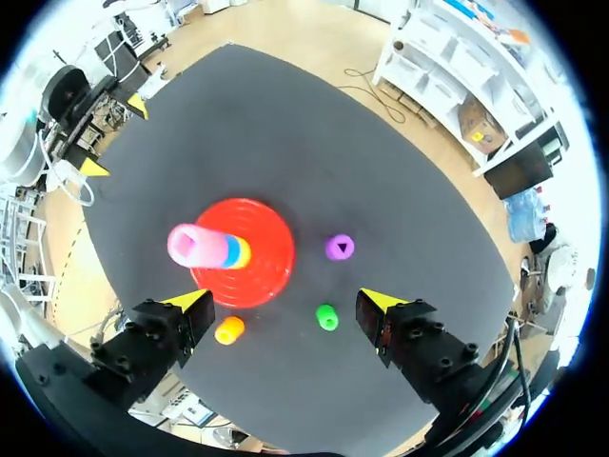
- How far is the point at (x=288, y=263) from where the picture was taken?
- 28.3 cm
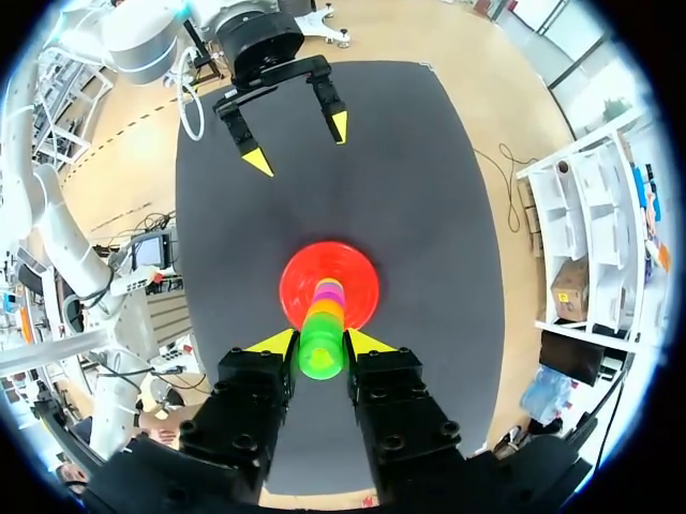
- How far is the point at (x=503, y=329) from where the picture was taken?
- 39.5 cm
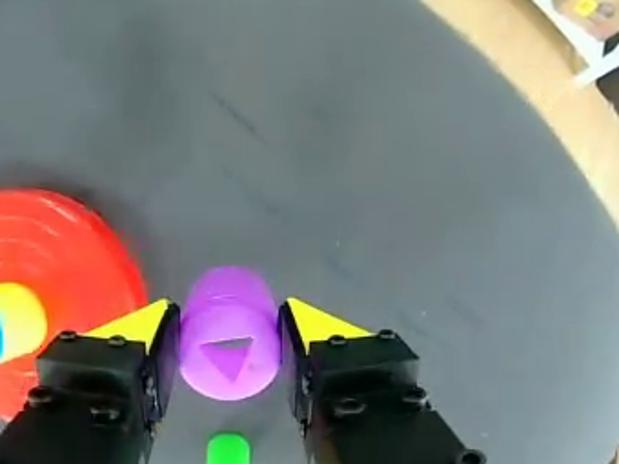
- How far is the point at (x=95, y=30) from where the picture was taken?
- 21.9 cm
